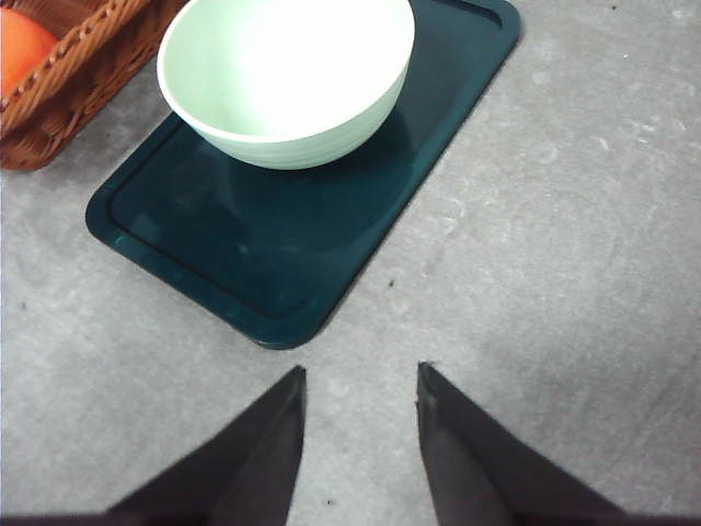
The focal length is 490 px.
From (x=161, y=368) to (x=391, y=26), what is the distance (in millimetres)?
213

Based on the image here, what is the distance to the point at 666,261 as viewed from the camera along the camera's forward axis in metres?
0.246

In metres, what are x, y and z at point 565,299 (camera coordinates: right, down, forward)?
(0.101, 0.019, 0.244)

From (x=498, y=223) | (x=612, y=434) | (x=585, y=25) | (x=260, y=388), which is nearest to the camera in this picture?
(x=612, y=434)

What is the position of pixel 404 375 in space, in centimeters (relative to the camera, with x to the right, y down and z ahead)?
(2.1, 5.4, 23.7)

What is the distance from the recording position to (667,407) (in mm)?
218

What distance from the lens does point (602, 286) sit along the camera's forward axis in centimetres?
24.5

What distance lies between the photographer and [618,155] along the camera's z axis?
0.275m

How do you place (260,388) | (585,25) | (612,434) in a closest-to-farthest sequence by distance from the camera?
(612,434), (260,388), (585,25)

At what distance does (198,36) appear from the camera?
10.78 inches

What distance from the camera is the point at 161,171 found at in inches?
11.91

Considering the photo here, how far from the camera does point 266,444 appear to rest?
0.086 meters

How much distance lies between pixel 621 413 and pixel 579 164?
0.436ft

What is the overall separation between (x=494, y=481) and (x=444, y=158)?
23.4 centimetres

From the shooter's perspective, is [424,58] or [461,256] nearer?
[461,256]

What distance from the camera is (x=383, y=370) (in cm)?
23.9

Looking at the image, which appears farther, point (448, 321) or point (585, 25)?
point (585, 25)

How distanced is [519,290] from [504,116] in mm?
111

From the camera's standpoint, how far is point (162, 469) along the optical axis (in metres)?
0.230

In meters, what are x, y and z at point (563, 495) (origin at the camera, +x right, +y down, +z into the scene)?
(0.029, 0.033, 0.071)

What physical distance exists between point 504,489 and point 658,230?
22.9cm

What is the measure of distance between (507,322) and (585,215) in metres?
0.074

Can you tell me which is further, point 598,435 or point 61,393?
point 61,393
